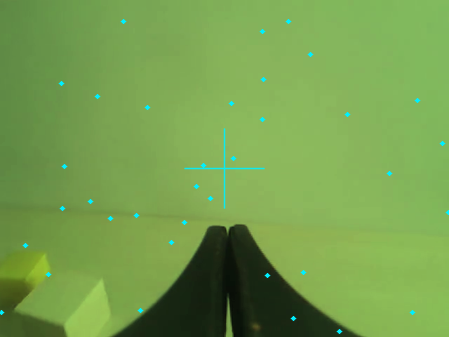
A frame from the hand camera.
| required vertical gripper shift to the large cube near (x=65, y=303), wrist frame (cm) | down by 26.0 |
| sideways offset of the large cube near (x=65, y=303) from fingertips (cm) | left by 20.0 |
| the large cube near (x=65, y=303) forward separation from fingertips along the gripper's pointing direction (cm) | 25.2 |
